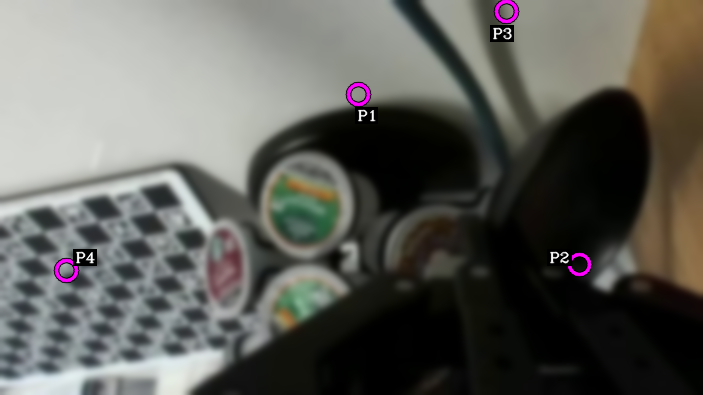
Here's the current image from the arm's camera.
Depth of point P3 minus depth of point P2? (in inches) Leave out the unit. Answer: 1.7
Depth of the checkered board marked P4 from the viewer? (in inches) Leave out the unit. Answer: 15.2
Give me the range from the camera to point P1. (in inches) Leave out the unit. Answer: 10.6
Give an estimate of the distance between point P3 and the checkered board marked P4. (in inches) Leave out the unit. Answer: 13.2
